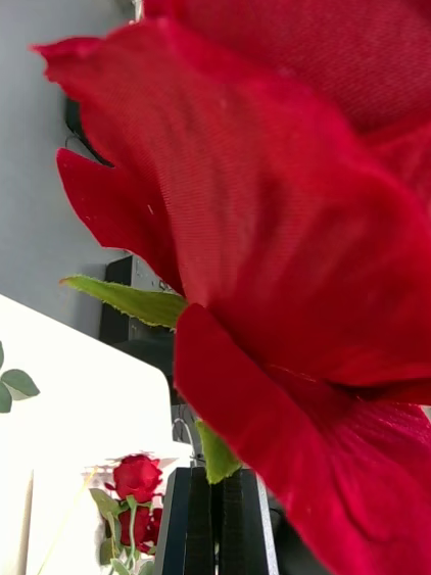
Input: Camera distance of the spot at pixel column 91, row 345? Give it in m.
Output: 0.737 metres
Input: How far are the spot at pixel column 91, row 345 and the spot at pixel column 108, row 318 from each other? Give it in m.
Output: 1.426 metres
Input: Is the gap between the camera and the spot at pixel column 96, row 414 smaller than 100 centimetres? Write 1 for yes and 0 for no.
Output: 1
